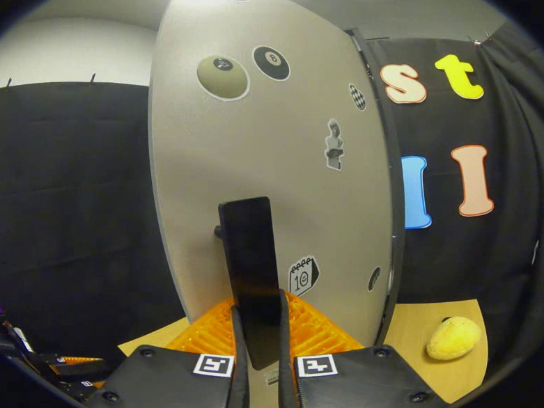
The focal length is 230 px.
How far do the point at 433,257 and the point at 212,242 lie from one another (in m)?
0.897

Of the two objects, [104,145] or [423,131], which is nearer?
[104,145]

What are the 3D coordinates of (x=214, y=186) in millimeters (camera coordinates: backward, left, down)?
(-132, 35, -12)

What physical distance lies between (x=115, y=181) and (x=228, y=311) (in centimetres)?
66.9

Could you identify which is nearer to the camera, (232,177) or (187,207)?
(187,207)

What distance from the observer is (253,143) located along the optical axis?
0.507 ft

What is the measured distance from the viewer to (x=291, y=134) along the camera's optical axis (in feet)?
0.602

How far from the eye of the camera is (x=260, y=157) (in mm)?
158

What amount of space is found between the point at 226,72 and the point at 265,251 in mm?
146

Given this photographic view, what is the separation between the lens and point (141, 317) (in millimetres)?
575

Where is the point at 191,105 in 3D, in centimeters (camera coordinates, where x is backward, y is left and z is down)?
(-12.1, 5.1, -7.1)

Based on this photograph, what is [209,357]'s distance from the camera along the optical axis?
0.065 m

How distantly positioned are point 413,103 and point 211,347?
0.971 m

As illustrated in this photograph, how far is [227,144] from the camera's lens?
14.0 centimetres

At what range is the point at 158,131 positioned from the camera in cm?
10.6

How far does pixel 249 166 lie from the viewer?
5.94 inches

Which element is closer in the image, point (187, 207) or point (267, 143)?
point (187, 207)
